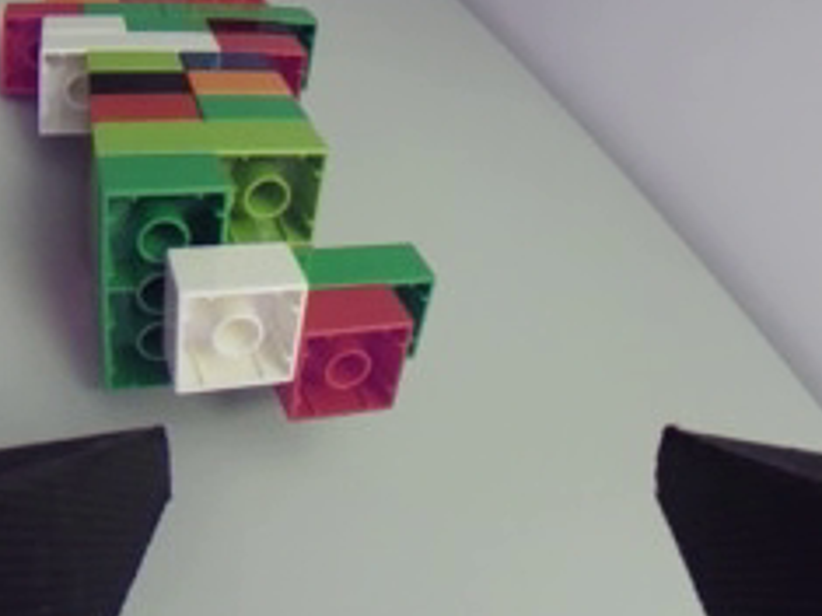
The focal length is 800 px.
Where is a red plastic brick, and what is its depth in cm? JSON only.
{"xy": [358, 323], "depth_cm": 21.0}
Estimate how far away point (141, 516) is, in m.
0.101
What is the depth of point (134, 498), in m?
0.098
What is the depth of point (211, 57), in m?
0.263
